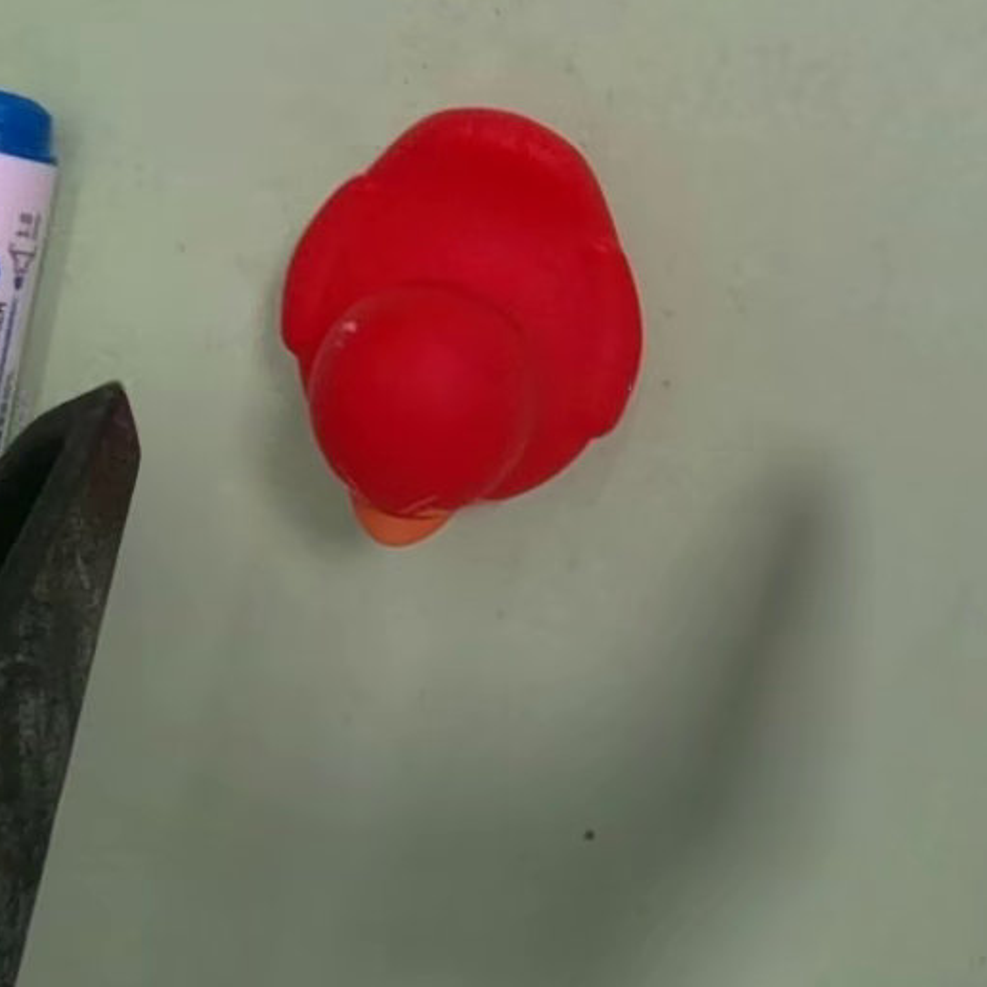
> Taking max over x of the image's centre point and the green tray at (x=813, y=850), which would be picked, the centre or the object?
the object
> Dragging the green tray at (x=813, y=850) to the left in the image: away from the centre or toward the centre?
toward the centre
